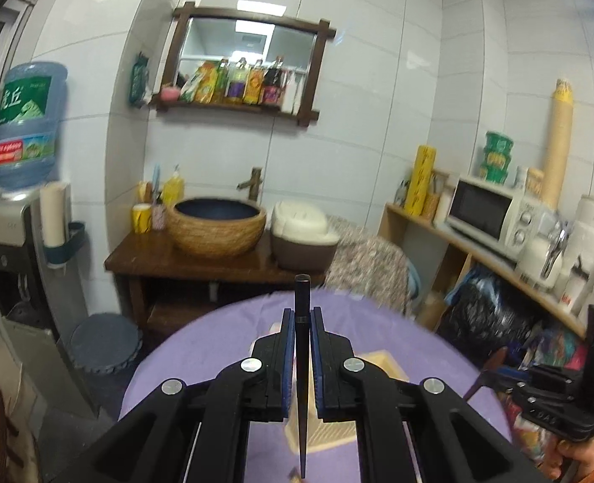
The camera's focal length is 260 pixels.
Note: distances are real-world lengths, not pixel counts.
spatial distance point 236,201 to point 382,336 = 0.789 metres
more remote of point 382,336 and point 236,201 = point 236,201
point 409,374 depth value = 0.480 metres
